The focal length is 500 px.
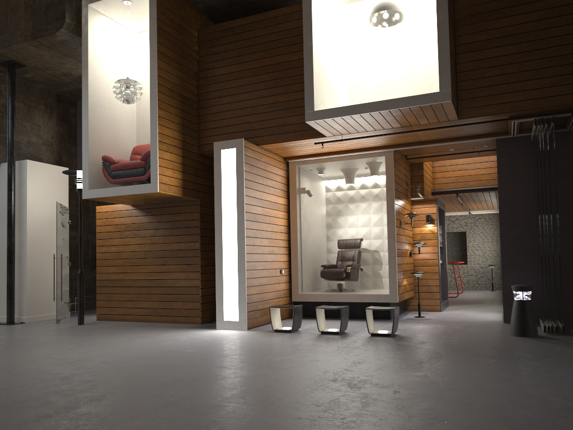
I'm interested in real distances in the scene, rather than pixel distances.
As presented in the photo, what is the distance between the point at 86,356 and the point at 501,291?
43.9 ft

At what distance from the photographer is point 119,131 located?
9.17 metres

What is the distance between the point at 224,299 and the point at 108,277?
2965mm

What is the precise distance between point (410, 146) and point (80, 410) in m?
6.71

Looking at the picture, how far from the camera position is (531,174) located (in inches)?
315

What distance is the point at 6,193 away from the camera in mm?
10004

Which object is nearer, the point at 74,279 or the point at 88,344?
the point at 88,344

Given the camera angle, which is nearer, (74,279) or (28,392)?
(28,392)

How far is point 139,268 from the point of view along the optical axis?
940cm

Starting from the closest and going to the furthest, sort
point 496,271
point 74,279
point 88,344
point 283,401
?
point 283,401 → point 88,344 → point 74,279 → point 496,271

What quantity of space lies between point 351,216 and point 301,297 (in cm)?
240

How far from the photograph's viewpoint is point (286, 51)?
27.2ft

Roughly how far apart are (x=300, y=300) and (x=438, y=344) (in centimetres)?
359

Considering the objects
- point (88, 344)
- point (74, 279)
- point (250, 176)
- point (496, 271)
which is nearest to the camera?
point (88, 344)

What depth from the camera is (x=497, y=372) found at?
15.1 feet

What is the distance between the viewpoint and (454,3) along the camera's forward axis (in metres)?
7.22

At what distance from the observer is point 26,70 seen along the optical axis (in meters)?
10.1

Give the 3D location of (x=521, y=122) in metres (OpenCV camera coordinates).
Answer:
(3.49, -1.74, 7.36)

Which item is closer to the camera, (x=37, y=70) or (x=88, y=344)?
(x=88, y=344)

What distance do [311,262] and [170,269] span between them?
283cm

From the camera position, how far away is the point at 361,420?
330 centimetres

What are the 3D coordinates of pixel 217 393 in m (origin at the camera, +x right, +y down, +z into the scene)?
(-0.56, 1.26, 4.07)

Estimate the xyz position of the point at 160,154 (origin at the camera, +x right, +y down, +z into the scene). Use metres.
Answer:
(-2.02, -1.36, 7.92)
